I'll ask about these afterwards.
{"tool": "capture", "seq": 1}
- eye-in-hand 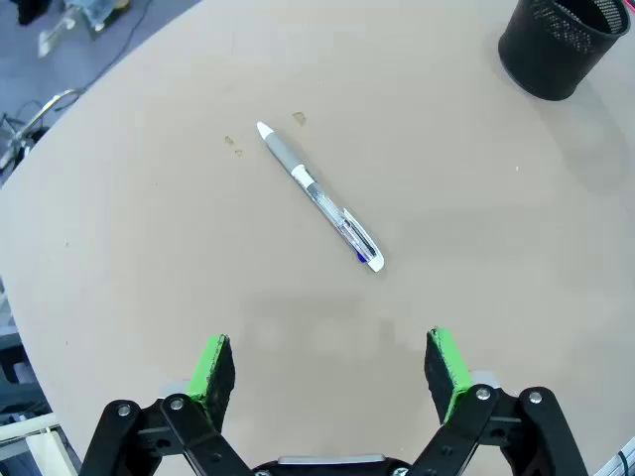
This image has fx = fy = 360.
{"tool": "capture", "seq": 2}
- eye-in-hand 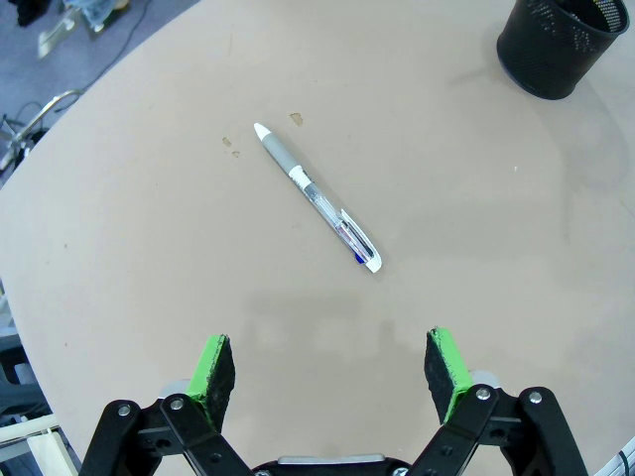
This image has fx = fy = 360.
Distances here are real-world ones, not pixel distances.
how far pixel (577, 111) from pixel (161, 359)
15.7 in
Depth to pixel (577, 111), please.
9.1 in
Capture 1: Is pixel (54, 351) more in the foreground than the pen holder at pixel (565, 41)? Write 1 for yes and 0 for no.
0
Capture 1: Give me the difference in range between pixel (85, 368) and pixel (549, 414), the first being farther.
7.5 in
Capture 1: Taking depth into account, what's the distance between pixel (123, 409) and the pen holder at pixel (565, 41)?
11.5 in
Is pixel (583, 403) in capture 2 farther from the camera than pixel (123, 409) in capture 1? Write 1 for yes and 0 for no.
1
